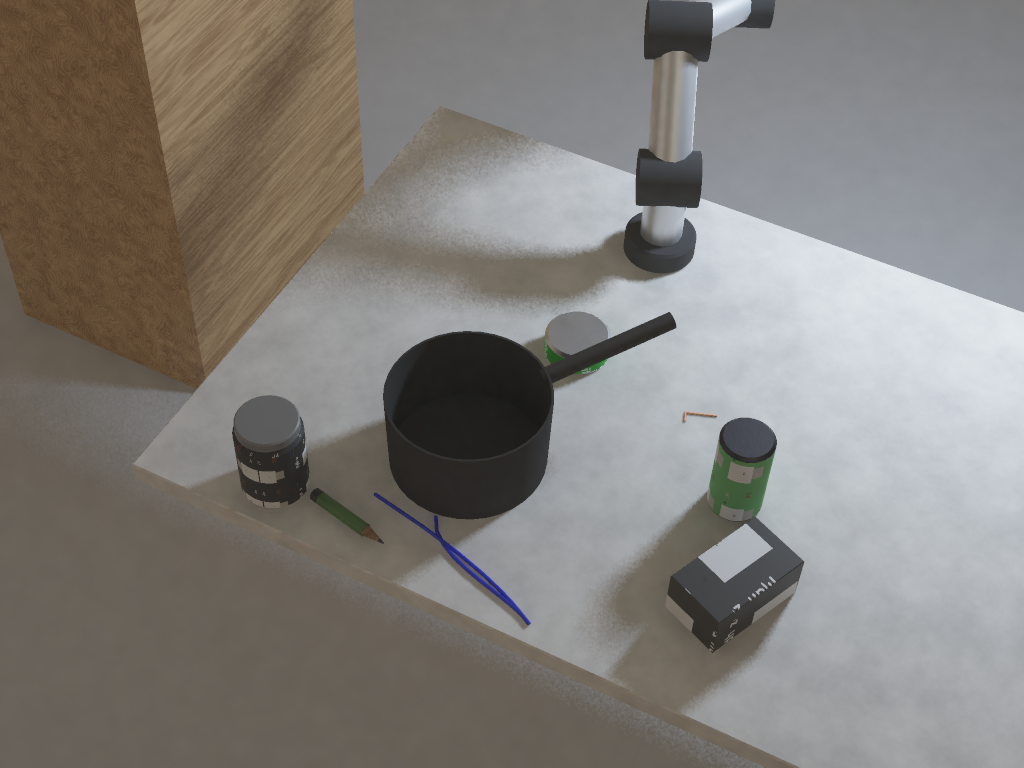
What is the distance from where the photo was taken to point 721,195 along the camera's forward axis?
129.51 inches

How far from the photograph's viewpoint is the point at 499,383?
6.368 feet

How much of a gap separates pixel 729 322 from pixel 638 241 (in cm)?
16.8

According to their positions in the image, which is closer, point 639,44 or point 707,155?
point 707,155

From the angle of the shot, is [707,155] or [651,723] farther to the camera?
[707,155]

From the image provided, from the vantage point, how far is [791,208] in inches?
128.70

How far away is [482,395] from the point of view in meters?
1.967

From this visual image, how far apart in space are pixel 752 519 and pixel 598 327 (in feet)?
1.180

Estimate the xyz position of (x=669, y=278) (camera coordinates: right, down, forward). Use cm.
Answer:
(21.3, -14.3, 211.6)

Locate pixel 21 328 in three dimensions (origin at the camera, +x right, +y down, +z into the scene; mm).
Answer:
(-940, -106, 2991)

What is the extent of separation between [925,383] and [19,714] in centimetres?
147.7

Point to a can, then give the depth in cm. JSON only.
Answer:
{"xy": [574, 336], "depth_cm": 199.4}

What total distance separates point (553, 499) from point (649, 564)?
143 millimetres

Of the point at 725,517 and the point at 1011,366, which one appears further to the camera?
the point at 1011,366

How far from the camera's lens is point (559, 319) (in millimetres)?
2013

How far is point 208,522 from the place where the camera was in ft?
8.883

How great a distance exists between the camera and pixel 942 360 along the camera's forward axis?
203.2 centimetres

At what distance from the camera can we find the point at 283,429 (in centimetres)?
177.2
